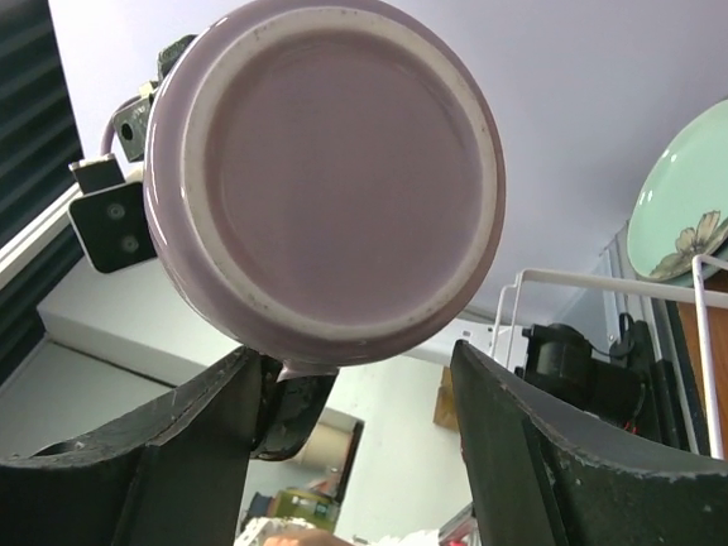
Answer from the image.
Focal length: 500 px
estimated depth of the point at (710, 482)	0.04 m.
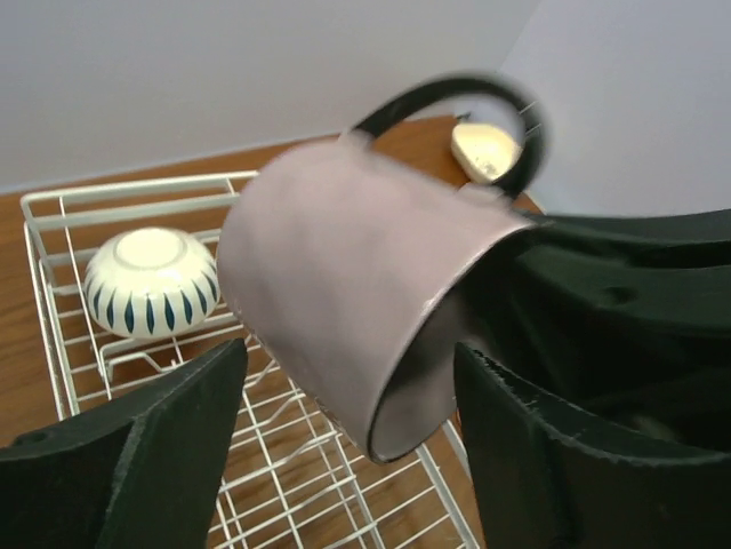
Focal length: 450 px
estimated depth of the point at (623, 253)	0.13 m.
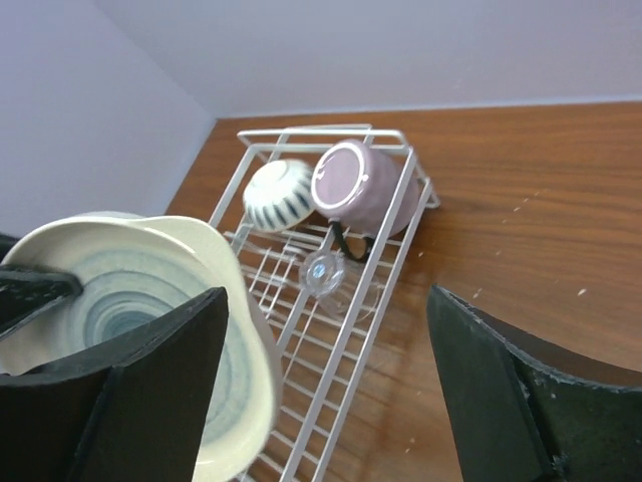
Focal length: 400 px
estimated depth of the point at (563, 167)	0.42 m.
